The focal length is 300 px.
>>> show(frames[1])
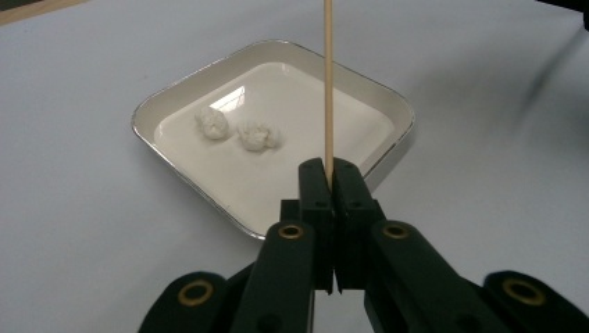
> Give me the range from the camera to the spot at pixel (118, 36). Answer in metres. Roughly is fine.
0.29 m
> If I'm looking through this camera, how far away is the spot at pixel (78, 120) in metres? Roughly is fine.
0.22 m
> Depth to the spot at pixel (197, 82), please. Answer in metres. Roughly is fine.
0.23 m
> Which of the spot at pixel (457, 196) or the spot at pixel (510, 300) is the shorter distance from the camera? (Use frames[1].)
The spot at pixel (510, 300)
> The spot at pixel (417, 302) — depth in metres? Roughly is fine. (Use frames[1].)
0.05 m
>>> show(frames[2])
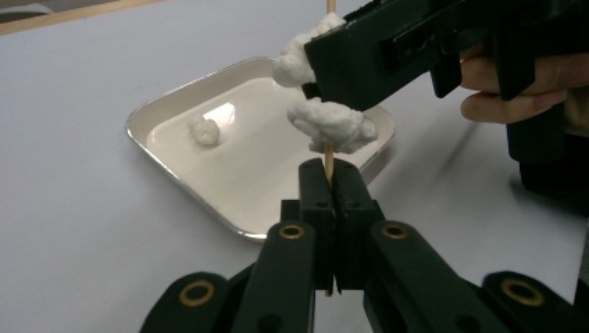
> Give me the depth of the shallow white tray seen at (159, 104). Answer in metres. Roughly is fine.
0.22 m
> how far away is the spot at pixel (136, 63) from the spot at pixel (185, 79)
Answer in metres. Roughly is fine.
0.06 m
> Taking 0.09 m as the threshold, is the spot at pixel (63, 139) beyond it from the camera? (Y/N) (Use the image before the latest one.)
Y
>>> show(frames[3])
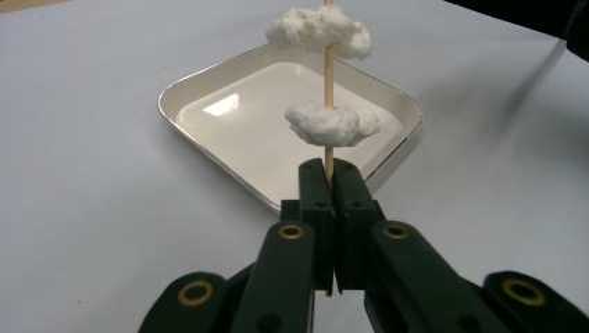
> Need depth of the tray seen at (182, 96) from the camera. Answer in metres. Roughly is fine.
0.22 m
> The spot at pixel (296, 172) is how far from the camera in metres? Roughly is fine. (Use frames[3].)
0.19 m
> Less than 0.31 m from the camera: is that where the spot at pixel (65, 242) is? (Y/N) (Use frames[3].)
Y
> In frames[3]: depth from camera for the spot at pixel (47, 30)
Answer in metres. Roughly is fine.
0.28 m
